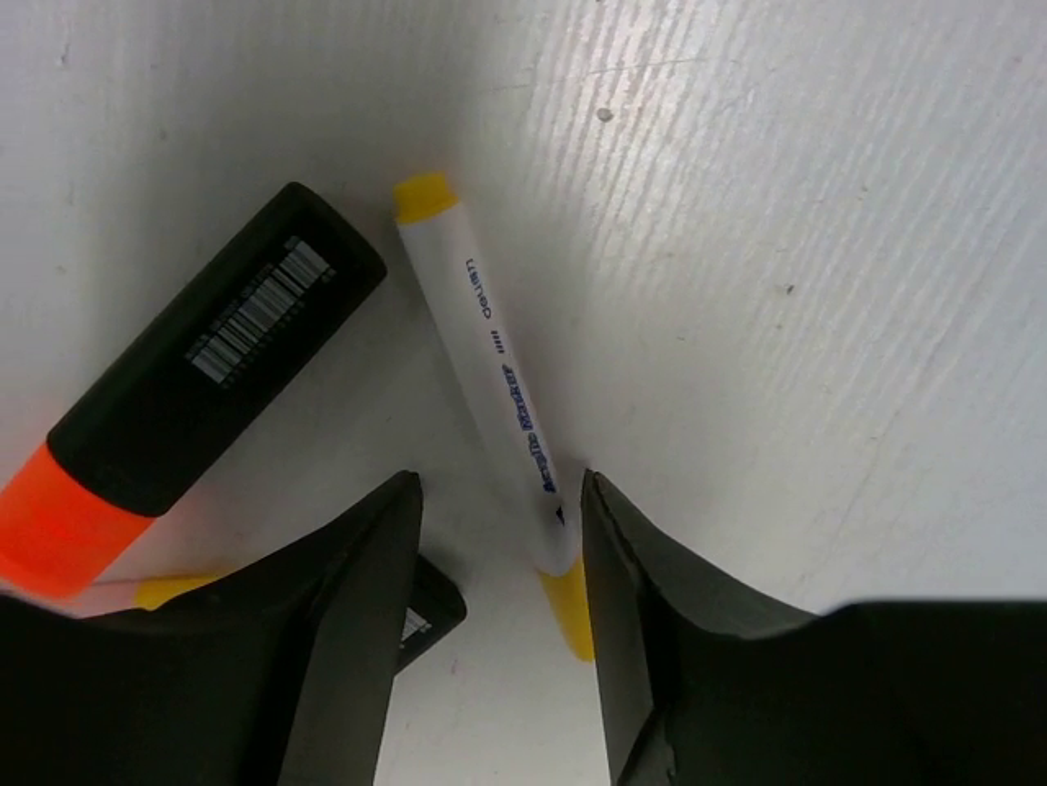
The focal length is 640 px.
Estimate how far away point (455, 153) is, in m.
0.121
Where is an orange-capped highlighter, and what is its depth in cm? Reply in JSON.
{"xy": [166, 410], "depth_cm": 12.3}
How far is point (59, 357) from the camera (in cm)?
13.2
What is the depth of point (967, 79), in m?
0.122
